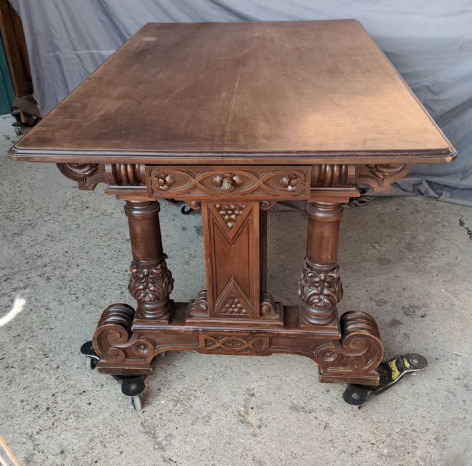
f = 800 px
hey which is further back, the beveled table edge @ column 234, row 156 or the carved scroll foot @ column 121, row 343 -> The carved scroll foot
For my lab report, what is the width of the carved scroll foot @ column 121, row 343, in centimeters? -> Approx. 12.8 cm
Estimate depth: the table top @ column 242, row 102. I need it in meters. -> Approx. 1.816 m
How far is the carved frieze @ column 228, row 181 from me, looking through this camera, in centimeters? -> Approx. 165.1 cm
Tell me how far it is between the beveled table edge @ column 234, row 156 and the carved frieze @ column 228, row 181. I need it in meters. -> Approx. 0.073 m
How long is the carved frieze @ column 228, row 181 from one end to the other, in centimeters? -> Approx. 33.6 cm
